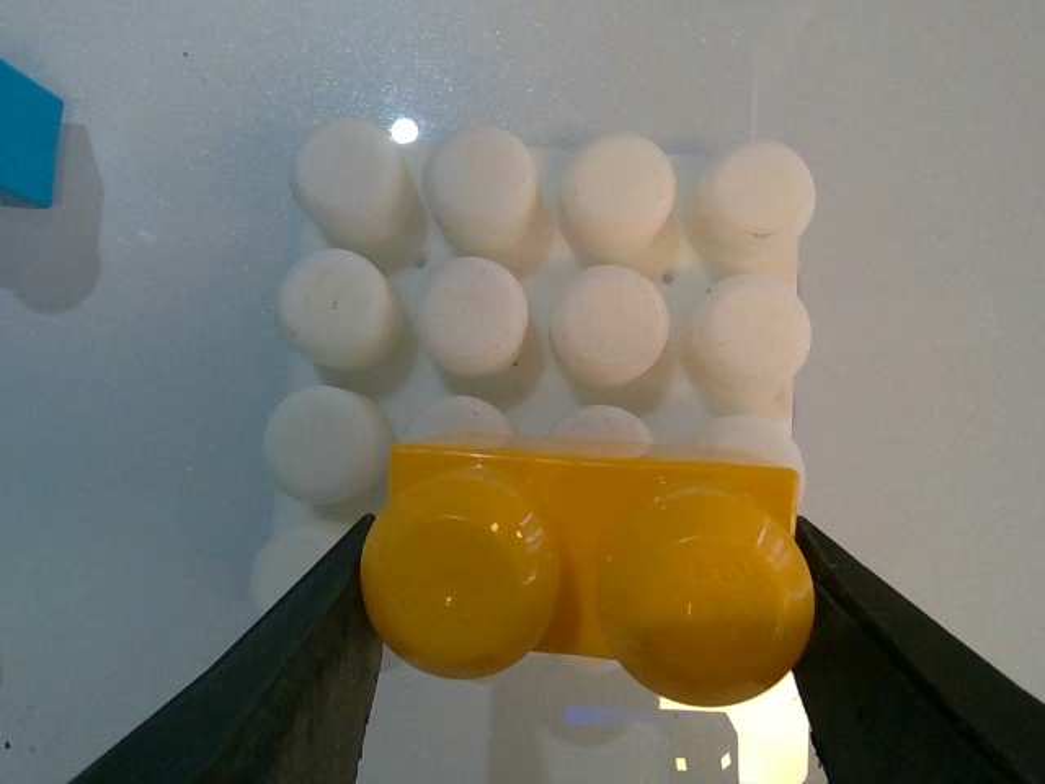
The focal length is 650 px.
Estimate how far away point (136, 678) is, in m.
0.171
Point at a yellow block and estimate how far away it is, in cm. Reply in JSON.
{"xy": [644, 556], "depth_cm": 8.1}
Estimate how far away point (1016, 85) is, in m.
0.173
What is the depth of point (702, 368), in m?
0.146
